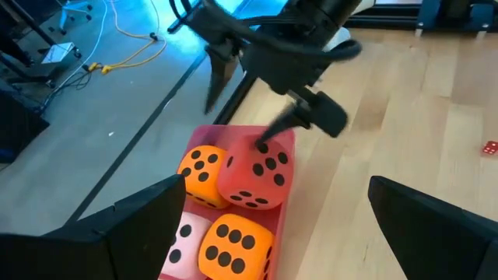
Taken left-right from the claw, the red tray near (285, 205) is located 4.1 cm to the right.
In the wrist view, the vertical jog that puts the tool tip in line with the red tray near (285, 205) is 16.6 cm down.
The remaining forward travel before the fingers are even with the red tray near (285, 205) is 23.2 cm.
